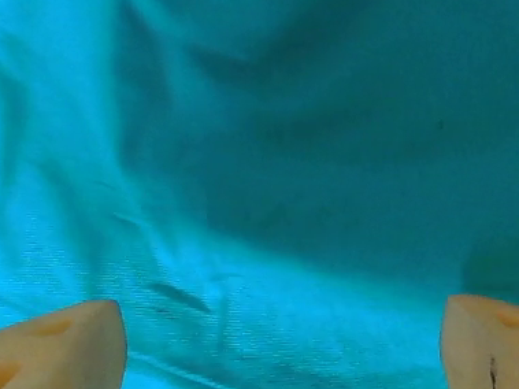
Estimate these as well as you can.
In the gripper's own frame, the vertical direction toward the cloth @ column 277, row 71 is up.
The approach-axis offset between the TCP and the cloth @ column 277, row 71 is 1.5 in.
